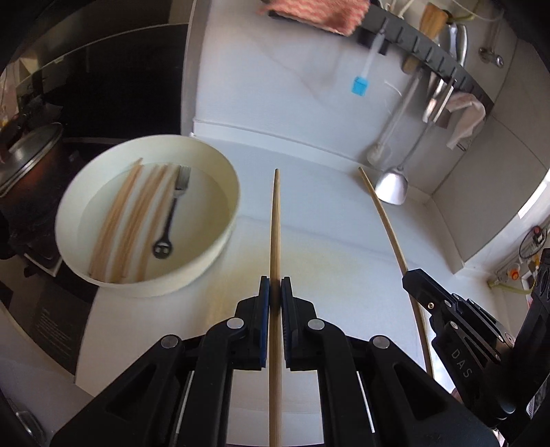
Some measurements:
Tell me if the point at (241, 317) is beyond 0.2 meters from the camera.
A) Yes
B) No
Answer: B
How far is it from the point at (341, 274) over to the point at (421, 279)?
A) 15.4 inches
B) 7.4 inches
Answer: B
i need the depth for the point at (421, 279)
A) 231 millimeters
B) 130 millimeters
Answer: B
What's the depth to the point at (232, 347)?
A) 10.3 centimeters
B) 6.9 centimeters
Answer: B
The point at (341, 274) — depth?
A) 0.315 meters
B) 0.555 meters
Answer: A
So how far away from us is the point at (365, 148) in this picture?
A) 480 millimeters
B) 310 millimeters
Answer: A
